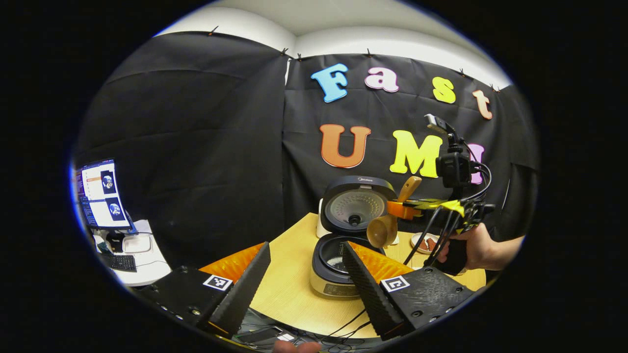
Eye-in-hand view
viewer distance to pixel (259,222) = 968 millimetres.
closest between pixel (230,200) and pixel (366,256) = Pixel (366,256).
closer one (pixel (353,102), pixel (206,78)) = Pixel (206,78).
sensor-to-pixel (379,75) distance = 749 millimetres.
